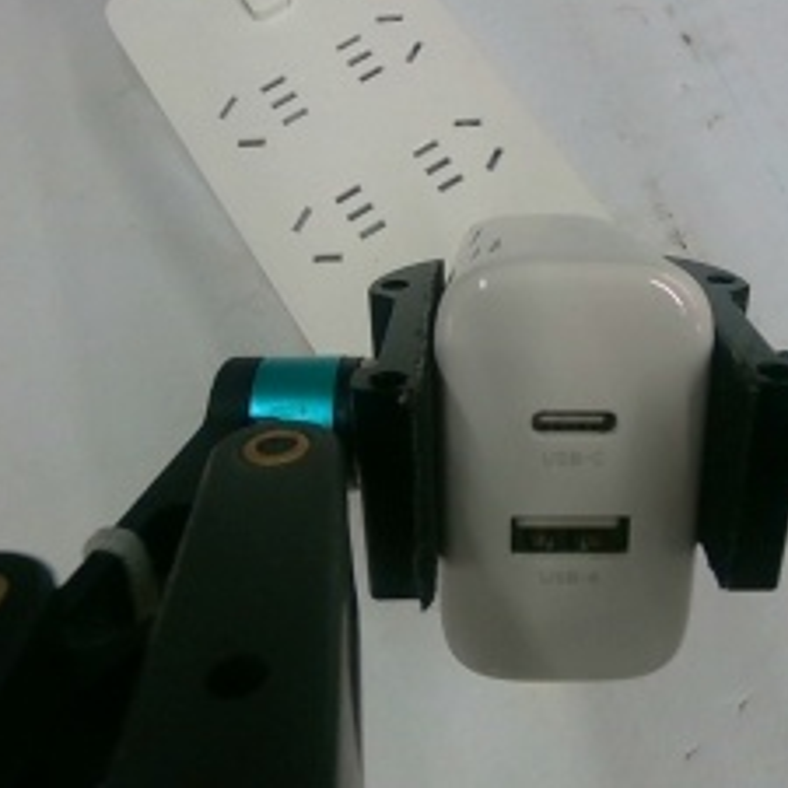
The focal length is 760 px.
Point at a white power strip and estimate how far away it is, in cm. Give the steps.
Pixel: (362, 141)
Edges: (218, 198), (466, 39)
Apparent size = √((466 - 218)² + (198 - 39)²) = 295 px
Real size ≈ 8.5 cm
Distance = focal length · real size / apparent size = 760 · 8.5 / 295 = 21.9 cm
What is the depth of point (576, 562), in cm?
9.6
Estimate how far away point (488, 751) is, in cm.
19.7
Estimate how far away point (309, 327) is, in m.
0.198
